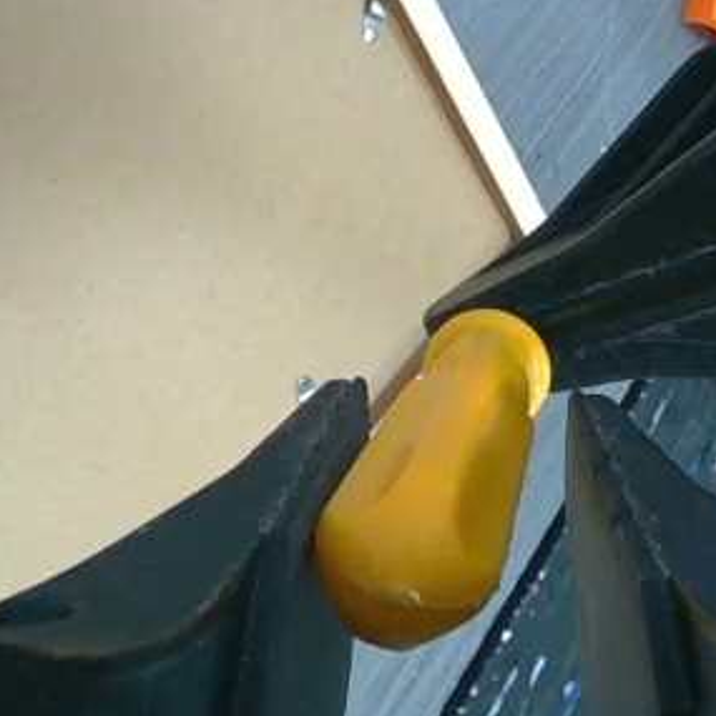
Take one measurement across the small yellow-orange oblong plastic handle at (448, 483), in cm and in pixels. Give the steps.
Physical size ≈ 1.8 cm
Endpoints: (373, 435), (511, 523)
Size in pixels = √((511 - 373)² + (523 - 435)²) = 164 px
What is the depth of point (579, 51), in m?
0.489
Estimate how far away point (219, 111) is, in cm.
34.8
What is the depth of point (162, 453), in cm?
33.8
